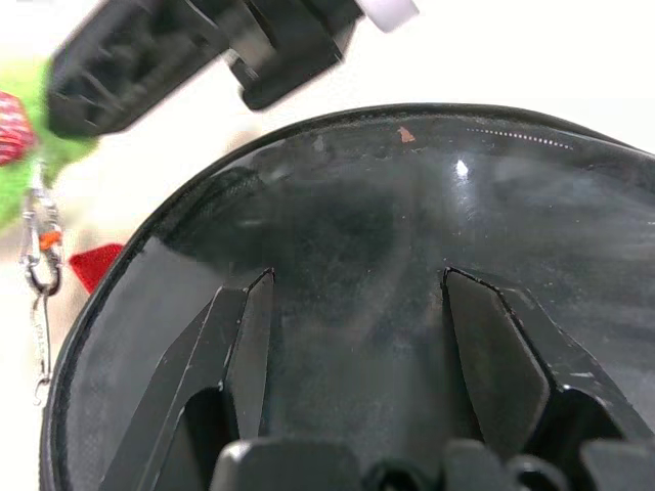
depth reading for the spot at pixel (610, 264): 10.6 cm
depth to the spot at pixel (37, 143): 12.1 cm
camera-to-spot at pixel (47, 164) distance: 12.9 cm
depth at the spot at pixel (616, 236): 11.0 cm
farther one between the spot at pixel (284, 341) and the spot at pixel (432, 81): The spot at pixel (432, 81)
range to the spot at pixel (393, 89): 17.4 cm
